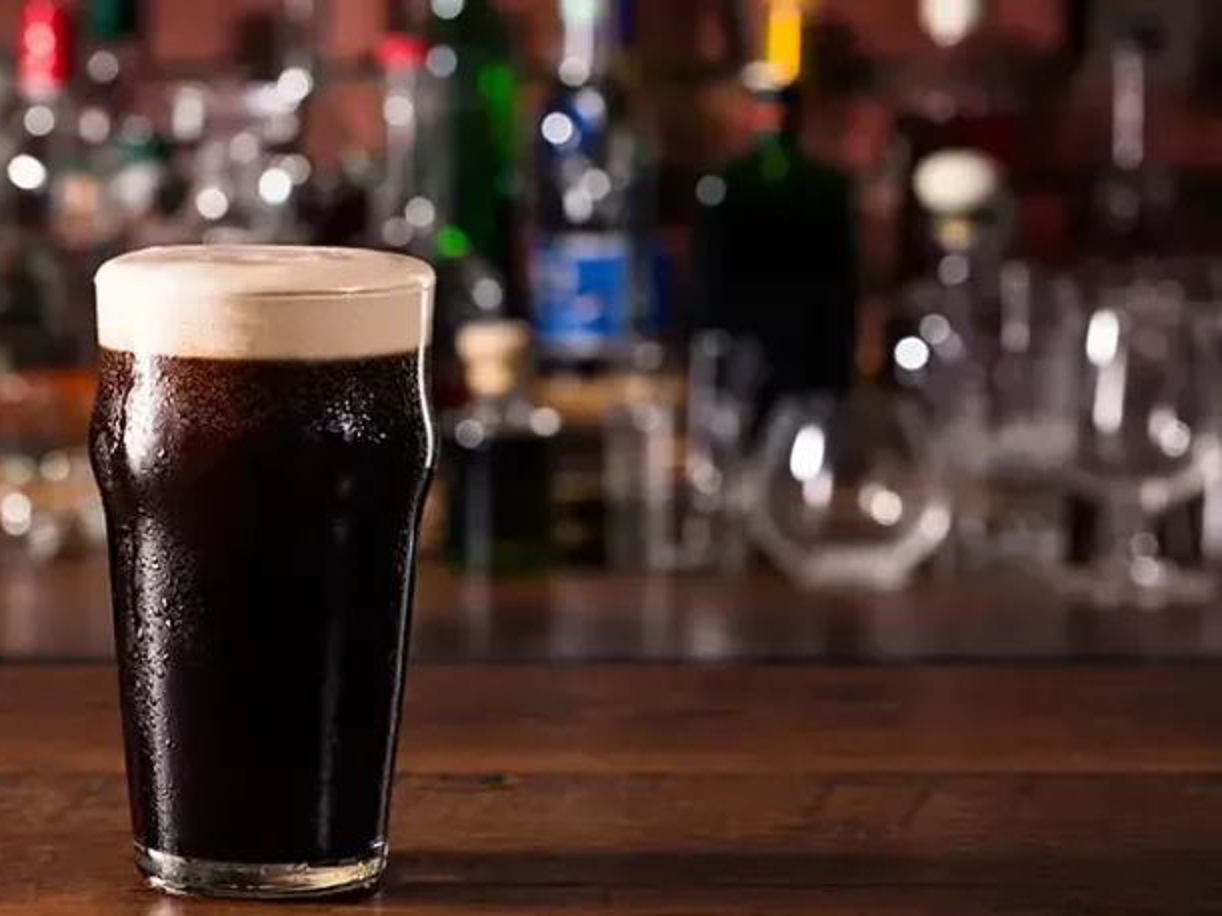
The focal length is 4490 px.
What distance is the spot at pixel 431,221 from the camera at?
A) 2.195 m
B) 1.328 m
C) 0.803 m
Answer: A
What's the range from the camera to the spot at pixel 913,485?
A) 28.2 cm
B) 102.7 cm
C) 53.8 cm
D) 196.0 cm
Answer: D
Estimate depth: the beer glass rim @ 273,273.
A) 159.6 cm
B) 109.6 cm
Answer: B
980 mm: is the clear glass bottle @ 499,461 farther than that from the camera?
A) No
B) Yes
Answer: B
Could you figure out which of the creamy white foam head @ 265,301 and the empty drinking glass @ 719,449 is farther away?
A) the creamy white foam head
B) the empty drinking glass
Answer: B
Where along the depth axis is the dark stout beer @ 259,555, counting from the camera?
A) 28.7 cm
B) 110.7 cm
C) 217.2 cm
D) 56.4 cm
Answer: B
